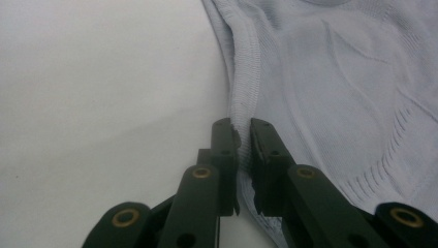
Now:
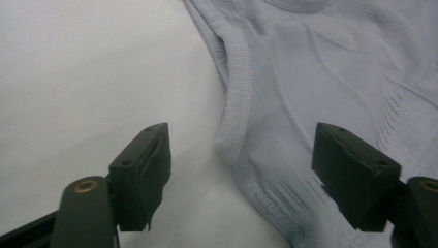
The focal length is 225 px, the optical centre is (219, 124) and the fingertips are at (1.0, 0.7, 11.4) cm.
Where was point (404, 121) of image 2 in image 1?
[409, 138]
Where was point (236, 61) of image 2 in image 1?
[244, 56]
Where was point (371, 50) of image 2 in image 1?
[388, 59]
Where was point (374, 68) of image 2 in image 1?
[389, 80]
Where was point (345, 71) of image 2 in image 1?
[360, 80]
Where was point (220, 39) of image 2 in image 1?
[229, 28]
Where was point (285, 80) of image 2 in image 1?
[296, 84]
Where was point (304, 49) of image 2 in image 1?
[320, 50]
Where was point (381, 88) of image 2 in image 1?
[393, 101]
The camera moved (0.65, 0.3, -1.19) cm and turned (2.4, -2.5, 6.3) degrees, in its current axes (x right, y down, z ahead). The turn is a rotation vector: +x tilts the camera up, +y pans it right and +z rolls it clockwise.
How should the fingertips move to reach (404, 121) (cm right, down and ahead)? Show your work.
Match in image 1: (409, 138)
Lens distortion: small
With the camera's turn undone = (409, 138) rotated by (-2.4, 2.5, -6.3) degrees = (428, 126)
Disparity in x = 428 - 404 = 24 px
Pixels from centre = 428 - 219 = 209 px
Depth = (focal length × move right - pixels from centre × move ahead) / disparity = (225 × 0.65 - 209 × (-1.19)) / 24 = (146.25 - (-248.71)) / 24 = 394.96 / 24 = 16.5 cm
Right of the camera = (x - centre x) × depth / focal length = (404 - 219) × 16.5 / 225 = 13.6 cm
Down from the camera = (y - centre y) × depth / focal length = (121 - 124) × 16.5 / 225 = -0.2 cm
Offset = (right, down, depth) - fingertips = (13.6, -0.2, 16.5) - (1.0, 0.7, 11.4) = (12.6, -0.9, 5.1) cm
Between the fingers? no
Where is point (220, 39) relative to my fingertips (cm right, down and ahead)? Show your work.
Match in image 1: (229, 28)
Lens distortion: small
With the camera's turn undone = (229, 28) rotated by (-2.4, 2.5, -6.3) degrees = (229, 38)
Disparity in x = 229 - 220 = 9 px, too small to triangulate
Depth by eye ≈ 17.5 cm
Right of the camera = (x - centre x) × depth / focal length = (220 - 219) × 17.5 / 225 = 0.1 cm
Down from the camera = (y - centre y) × depth / focal length = (39 - 124) × 17.5 / 225 = -6.6 cm
Offset = (right, down, depth) - fingertips = (0.1, -6.6, 17.5) - (1.0, 0.7, 11.4) = (-0.9, -7.3, 6.1) cm
Between the fingers? no
